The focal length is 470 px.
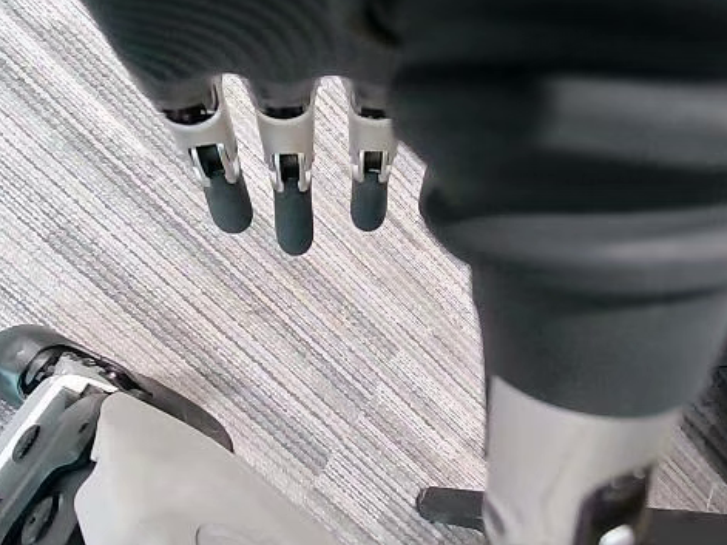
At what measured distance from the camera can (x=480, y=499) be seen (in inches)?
16.80

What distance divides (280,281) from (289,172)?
353mm

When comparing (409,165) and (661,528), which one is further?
(409,165)

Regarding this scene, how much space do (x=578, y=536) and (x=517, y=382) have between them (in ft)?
0.08

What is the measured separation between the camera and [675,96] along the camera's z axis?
4.5 centimetres

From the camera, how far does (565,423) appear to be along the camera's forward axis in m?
0.06

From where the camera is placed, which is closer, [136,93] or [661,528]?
[661,528]

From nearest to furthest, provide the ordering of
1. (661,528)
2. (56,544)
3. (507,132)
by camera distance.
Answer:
1. (507,132)
2. (56,544)
3. (661,528)

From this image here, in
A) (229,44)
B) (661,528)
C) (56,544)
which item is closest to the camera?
(229,44)

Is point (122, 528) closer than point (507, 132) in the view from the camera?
No

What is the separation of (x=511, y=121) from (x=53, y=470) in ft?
0.51

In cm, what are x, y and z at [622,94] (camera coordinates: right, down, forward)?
(2.3, -1.6, 4.6)

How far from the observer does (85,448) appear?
0.424ft

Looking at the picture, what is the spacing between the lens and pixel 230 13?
0.07 metres

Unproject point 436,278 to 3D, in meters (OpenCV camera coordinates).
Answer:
(0.087, 0.008, 0.575)

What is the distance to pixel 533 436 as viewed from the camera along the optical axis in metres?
0.06

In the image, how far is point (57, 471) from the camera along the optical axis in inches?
5.17

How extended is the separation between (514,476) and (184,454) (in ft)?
0.28

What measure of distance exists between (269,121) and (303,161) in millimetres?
31

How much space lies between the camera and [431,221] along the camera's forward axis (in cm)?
6.5

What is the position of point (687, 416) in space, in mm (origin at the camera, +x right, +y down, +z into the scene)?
(448, 201, 672)

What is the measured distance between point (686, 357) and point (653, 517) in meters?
0.29

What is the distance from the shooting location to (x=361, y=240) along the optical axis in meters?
0.54
